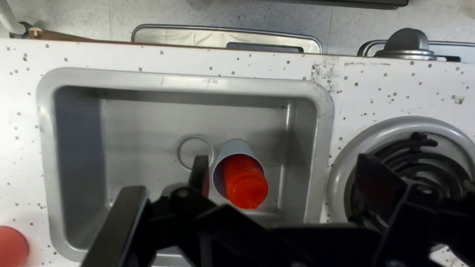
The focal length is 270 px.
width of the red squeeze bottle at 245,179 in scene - 3.3 centimetres
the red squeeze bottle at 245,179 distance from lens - 22.3 centimetres
